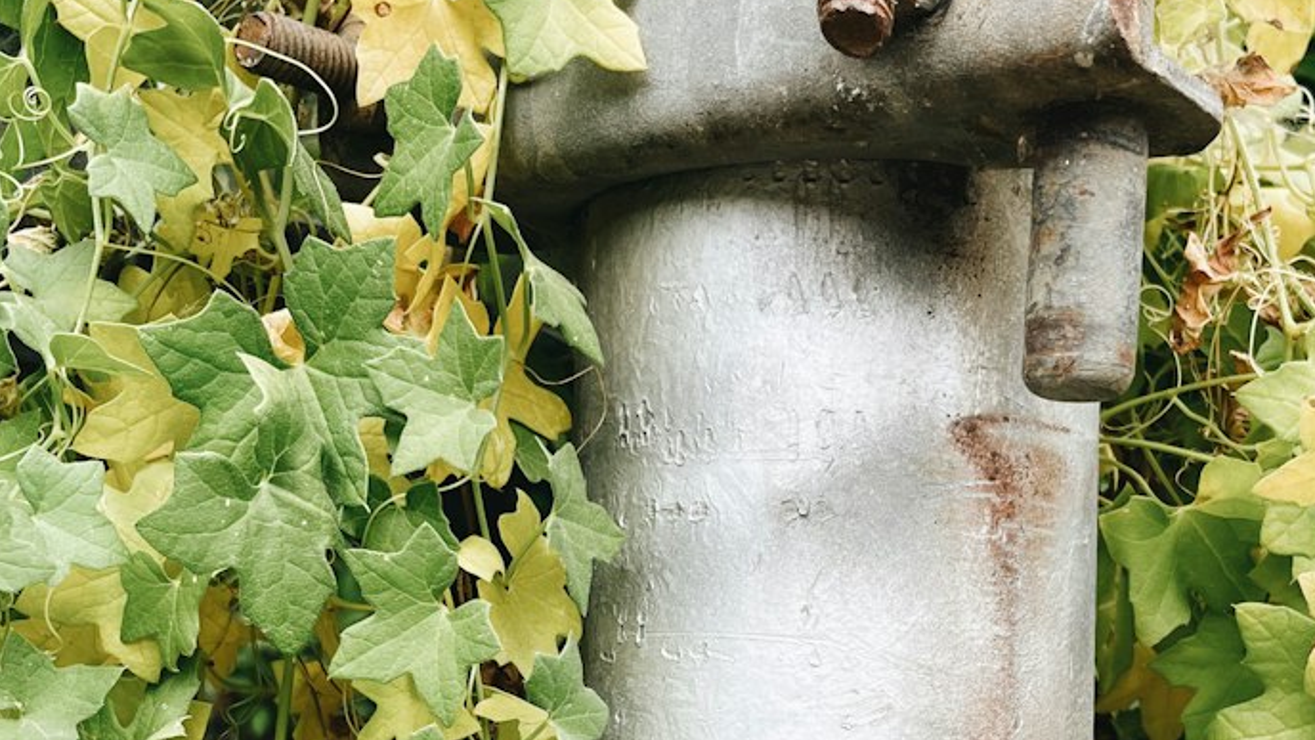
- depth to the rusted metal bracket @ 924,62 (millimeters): 609
